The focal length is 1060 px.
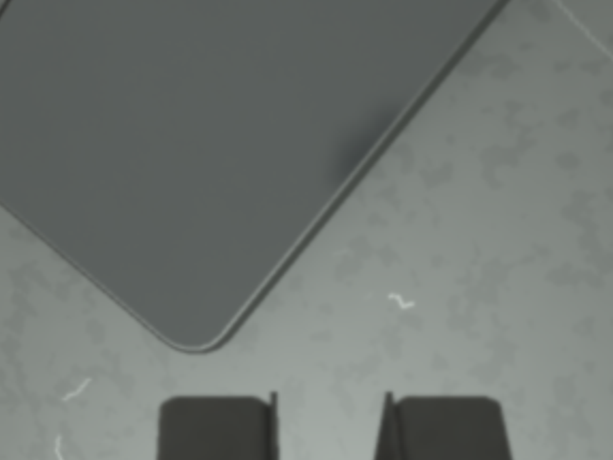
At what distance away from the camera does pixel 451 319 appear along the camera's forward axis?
18.6 centimetres

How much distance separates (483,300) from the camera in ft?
0.602

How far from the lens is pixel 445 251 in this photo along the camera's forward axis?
0.183 metres

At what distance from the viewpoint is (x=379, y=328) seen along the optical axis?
0.623 feet

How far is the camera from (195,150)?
0.590 feet
